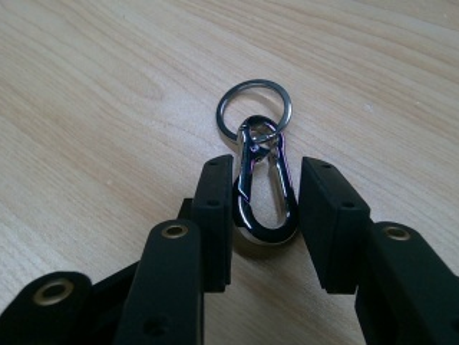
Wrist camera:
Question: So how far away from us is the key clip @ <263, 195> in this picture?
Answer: The key clip @ <263, 195> appears at a camera distance of 99 mm.

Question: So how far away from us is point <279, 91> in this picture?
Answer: Point <279, 91> appears at a camera distance of 130 mm.

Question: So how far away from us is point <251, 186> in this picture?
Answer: Point <251, 186> appears at a camera distance of 99 mm.

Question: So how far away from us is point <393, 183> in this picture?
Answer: Point <393, 183> appears at a camera distance of 115 mm.

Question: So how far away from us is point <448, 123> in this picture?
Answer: Point <448, 123> appears at a camera distance of 127 mm.

